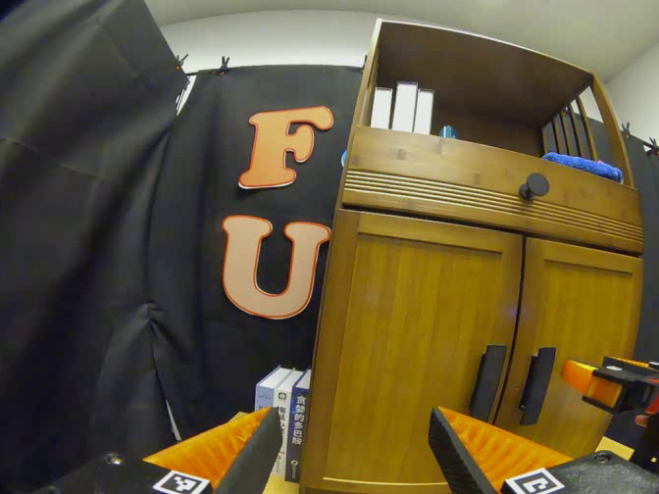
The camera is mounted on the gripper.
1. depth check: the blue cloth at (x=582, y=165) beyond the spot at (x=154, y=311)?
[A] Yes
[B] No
B
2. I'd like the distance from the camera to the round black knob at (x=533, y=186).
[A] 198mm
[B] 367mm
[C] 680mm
B
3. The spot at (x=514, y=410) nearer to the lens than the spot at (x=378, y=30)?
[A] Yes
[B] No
A
